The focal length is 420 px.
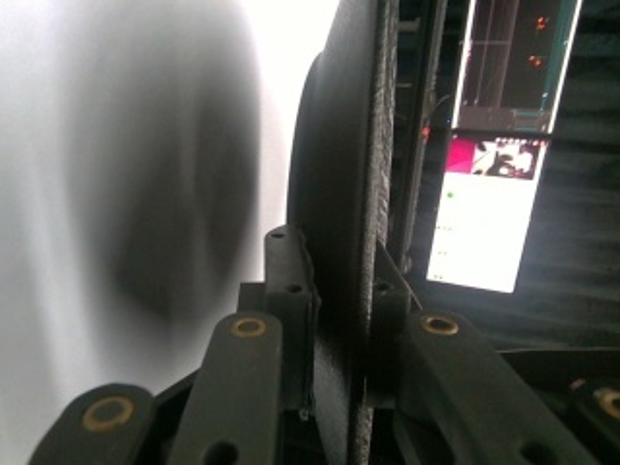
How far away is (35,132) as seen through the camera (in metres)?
0.10

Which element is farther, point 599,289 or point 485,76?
point 599,289

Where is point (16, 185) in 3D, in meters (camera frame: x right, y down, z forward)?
(-0.070, -0.011, 0.095)

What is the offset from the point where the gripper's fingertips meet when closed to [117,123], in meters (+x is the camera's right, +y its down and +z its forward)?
(-0.061, -0.041, 0.014)

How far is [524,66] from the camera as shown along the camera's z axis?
5.060 feet

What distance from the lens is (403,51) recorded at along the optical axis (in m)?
1.62

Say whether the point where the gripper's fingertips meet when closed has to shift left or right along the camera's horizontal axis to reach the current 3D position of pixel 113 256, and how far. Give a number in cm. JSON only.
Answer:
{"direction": "left", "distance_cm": 6.3}

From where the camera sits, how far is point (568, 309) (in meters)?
2.09

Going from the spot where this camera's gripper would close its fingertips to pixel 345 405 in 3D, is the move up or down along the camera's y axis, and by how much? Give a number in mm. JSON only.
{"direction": "down", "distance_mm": 25}

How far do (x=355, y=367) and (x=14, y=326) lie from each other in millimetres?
85

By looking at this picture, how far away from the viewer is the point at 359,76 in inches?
2.87

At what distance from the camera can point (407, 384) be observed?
71 mm

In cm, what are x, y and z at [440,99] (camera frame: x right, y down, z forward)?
(48.9, -50.1, 162.3)

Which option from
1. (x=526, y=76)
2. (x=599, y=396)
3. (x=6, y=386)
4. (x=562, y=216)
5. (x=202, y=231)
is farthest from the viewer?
(x=562, y=216)

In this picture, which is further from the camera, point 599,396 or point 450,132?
point 450,132

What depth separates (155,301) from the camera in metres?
0.16

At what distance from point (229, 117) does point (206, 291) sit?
0.08 m

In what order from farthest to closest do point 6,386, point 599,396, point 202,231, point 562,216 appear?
point 562,216 → point 202,231 → point 6,386 → point 599,396

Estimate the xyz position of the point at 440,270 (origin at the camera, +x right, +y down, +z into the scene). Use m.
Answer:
(0.551, 0.161, 1.833)

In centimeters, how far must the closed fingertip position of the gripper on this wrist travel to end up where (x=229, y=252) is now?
11.2

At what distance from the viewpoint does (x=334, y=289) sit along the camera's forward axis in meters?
0.08

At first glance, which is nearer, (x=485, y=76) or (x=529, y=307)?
(x=485, y=76)

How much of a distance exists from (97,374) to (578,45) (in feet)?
7.15

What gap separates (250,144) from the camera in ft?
0.75

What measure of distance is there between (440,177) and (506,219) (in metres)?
0.31

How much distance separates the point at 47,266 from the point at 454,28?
1.72 metres

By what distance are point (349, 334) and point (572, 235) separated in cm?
226.0
